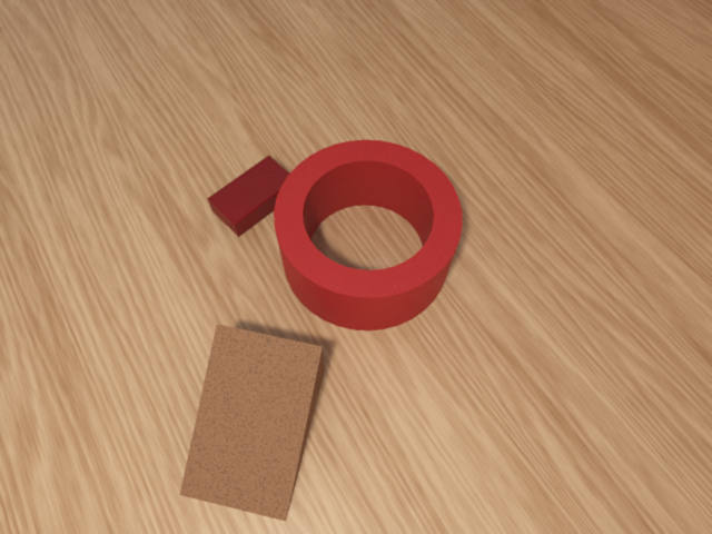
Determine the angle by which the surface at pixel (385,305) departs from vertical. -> 0 degrees.
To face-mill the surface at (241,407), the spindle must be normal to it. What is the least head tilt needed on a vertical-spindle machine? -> 25 degrees.
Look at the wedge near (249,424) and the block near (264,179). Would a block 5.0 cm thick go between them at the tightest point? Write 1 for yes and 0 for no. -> 1
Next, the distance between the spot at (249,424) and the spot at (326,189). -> 14.8 cm.
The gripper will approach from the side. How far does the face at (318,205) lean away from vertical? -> 0 degrees.
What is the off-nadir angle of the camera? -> 28 degrees.
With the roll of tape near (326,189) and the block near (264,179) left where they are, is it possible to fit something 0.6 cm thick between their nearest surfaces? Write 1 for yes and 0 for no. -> 1
